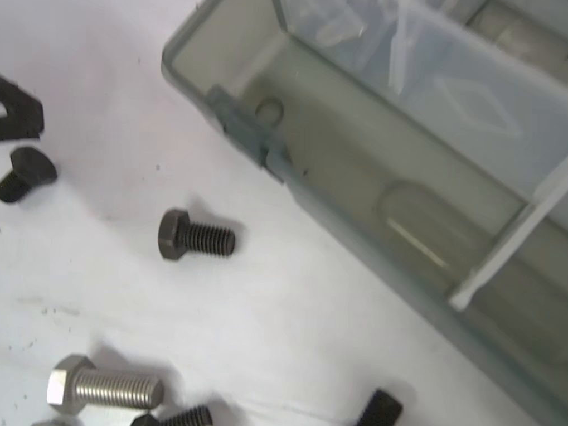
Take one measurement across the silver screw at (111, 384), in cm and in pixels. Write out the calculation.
Actual size ~ 5.2 cm
Edge pixels: (48, 384), (163, 384)
Size in the image = 163 - 48 = 115 px
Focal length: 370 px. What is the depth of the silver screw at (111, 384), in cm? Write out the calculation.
Distance = focal length * actual size / size in the image = 370 * 5.2 / 115 = 16.7 cm
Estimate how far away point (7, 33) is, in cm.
26.5
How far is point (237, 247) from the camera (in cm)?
18.7
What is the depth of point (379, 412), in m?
0.144
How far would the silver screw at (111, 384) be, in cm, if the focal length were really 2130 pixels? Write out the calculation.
Distance = focal length * actual size / size in the image = 2130 * 5.2 / 115 = 96.3 cm
